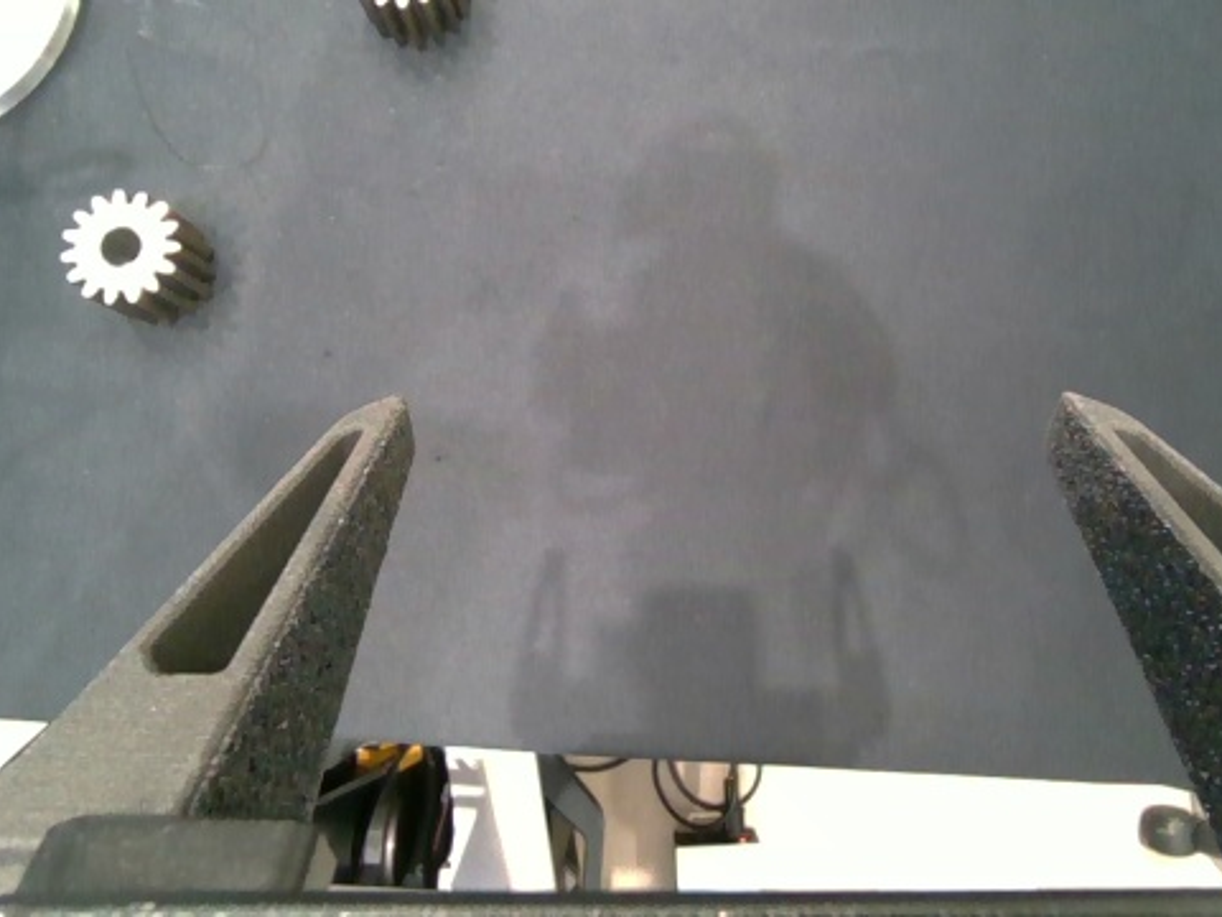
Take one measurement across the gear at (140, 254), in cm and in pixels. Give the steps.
Actual size ≈ 4.2 cm
Opposite edges: (116, 310), (163, 203)
Size in the image = √((163 - 116)² + (310 - 203)²) = 117 px
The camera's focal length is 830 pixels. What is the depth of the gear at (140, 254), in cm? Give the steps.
Distance from the camera = focal length · actual size / size in the image = 830 · 4.2 / 117 = 29.8 cm
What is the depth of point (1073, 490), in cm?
12.0
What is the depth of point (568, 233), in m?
0.32
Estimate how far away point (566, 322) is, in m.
0.31
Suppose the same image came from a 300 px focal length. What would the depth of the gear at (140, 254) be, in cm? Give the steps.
Distance from the camera = focal length · actual size / size in the image = 300 · 4.2 / 117 = 10.8 cm
